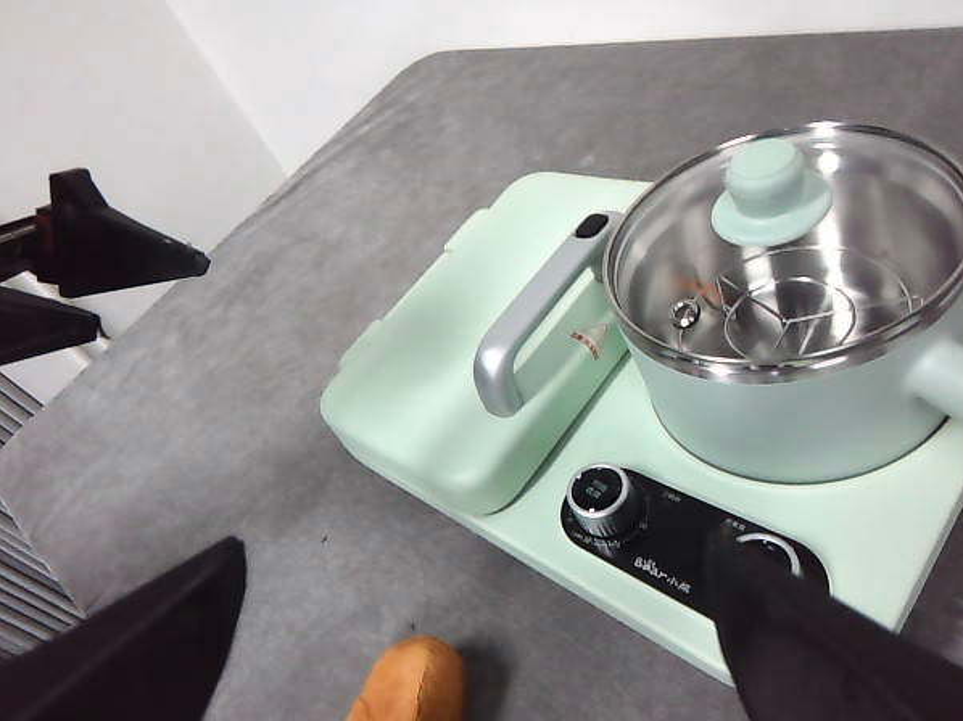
gripper advance to level with the lid at (x=743, y=285): 27 centimetres
fingertips to the pot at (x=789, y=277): 31 centimetres
left/right shift for the lid at (x=743, y=285): 14 centimetres right
